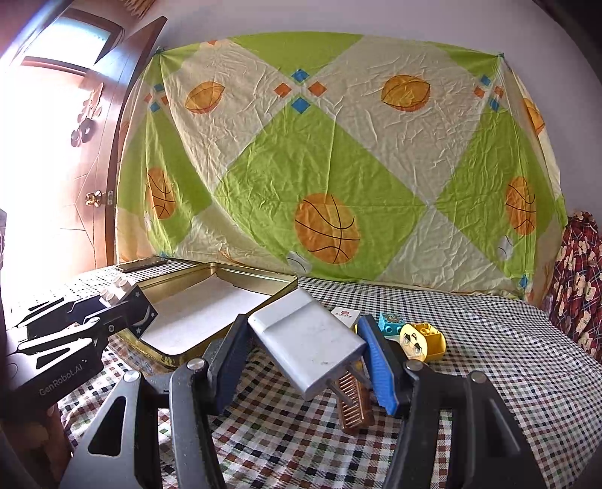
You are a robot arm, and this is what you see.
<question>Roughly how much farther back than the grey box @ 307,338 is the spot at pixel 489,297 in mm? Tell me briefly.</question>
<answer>About 338 millimetres further away.</answer>
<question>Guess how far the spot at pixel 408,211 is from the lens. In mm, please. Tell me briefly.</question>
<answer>Roughly 484 millimetres.</answer>
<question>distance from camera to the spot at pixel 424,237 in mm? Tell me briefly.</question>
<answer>Somewhere near 486 millimetres.</answer>
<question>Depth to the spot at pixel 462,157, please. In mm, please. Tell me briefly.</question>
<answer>Its depth is about 432 millimetres.</answer>
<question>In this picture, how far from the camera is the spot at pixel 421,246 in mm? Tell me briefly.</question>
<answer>Close to 491 millimetres.</answer>
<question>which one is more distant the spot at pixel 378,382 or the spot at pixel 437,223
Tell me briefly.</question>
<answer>Probably the spot at pixel 437,223.</answer>
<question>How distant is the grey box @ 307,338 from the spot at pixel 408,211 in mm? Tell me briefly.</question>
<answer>Around 476 millimetres.</answer>
